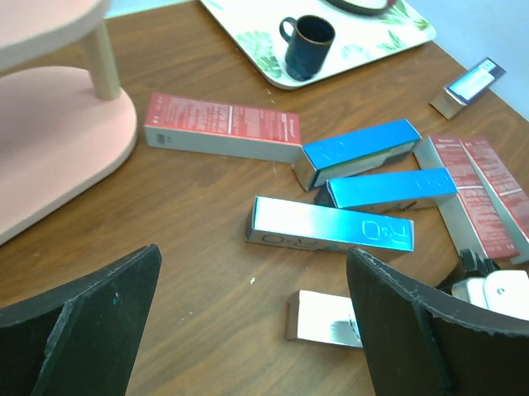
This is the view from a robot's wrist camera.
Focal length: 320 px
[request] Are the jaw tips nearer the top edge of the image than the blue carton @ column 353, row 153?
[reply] No.
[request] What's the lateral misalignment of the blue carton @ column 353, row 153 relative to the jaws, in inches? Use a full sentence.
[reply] The arm's lateral step to align the jaws with the blue carton @ column 353, row 153 is 4.7in right.
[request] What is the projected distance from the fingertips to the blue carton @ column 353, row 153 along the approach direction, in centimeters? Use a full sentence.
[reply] Ignoring sideways offset, the blue carton @ column 353, row 153 is ahead of the fingertips along the gripper's axis by 24.5cm.
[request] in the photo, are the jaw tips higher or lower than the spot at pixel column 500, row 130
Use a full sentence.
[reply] In the photo, the jaw tips appear lower than the spot at pixel column 500, row 130.
